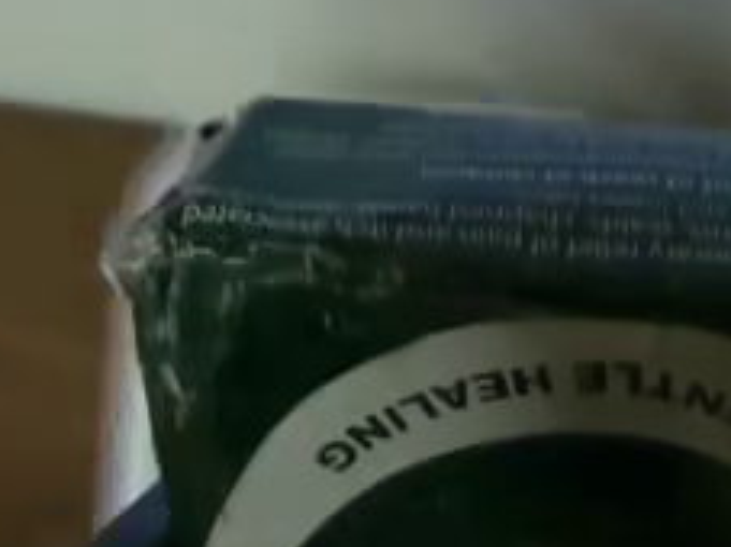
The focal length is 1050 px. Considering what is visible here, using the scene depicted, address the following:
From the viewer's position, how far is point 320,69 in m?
0.209

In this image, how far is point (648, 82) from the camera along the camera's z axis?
19.1 cm

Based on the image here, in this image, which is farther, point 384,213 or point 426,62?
point 426,62

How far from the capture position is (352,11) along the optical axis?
19.2 centimetres

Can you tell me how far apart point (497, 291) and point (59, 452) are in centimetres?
19.3

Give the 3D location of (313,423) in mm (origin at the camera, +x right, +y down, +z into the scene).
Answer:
(-3, 9, 69)

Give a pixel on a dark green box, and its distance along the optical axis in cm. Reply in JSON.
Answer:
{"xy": [600, 390], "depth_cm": 6.4}

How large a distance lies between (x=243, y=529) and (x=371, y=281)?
20 millimetres

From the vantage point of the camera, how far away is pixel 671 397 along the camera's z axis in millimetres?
63

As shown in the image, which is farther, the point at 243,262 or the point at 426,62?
the point at 426,62

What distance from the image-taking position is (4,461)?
240mm

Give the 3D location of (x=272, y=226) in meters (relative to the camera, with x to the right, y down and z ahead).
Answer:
(-0.005, -0.003, 0.068)

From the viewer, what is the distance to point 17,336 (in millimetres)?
252

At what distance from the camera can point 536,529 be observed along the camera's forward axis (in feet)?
0.224

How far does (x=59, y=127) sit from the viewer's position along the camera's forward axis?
273 millimetres

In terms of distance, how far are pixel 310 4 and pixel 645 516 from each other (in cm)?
14.5
